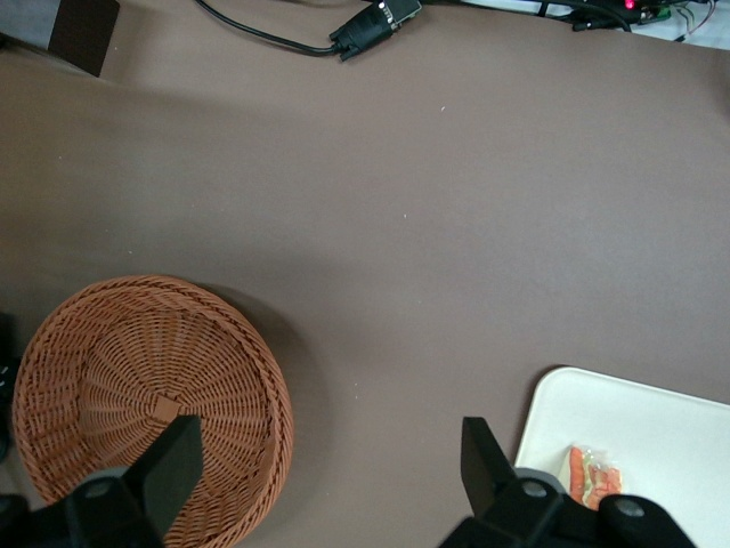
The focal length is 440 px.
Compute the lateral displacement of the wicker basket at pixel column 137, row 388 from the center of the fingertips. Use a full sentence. The side-to-side move that centers the gripper on the wicker basket at pixel column 137, row 388 is 233 millimetres left.
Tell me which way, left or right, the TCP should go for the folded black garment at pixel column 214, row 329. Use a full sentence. I can't spot any folded black garment.
